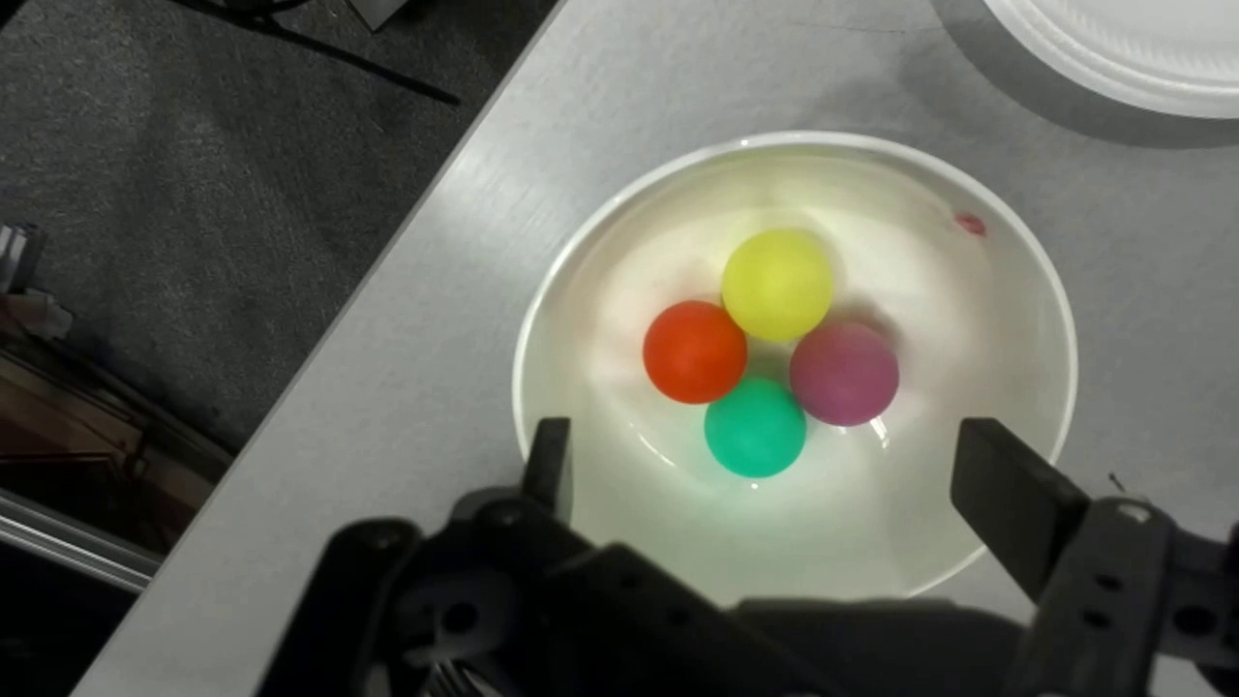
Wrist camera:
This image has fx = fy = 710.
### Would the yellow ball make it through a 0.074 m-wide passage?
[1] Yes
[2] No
[1] Yes

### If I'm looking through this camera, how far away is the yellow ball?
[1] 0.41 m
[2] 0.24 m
[2] 0.24 m

